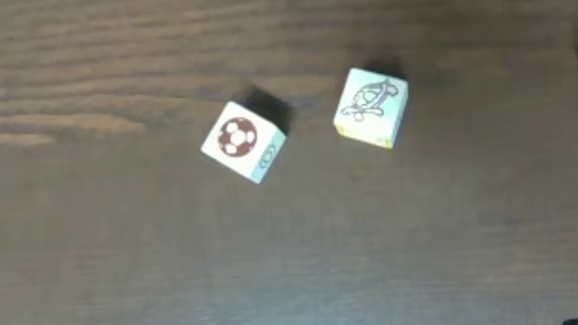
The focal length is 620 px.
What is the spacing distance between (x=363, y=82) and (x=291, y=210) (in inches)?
3.15

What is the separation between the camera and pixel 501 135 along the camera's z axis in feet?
1.051

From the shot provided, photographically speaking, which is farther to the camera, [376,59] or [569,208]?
[376,59]

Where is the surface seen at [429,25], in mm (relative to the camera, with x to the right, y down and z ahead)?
(77, -75, 337)

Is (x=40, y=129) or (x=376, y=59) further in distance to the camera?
(x=40, y=129)

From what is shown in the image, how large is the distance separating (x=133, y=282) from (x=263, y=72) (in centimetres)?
14.0

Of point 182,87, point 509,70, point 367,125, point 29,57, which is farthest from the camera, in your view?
point 29,57

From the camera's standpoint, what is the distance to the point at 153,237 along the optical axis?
1.142 ft

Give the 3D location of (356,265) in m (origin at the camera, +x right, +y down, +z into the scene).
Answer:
(0.034, 0.053, 0.324)

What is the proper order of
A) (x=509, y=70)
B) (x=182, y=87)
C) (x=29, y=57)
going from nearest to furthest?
1. (x=509, y=70)
2. (x=182, y=87)
3. (x=29, y=57)

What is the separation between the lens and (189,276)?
1.116 feet

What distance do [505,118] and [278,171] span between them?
122 mm

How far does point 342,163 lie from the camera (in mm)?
334

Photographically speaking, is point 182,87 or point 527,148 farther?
point 182,87

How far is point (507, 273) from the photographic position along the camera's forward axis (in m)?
0.309

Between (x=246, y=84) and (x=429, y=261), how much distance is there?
140 mm

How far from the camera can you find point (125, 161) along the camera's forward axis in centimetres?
35.9

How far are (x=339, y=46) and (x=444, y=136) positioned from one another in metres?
0.077

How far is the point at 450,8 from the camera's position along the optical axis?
1.104ft

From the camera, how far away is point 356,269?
32.3 centimetres

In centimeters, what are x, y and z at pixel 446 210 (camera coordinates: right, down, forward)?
(8.0, 2.4, 31.9)

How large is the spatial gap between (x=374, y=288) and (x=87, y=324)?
163mm

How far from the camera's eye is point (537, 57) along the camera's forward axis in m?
0.323
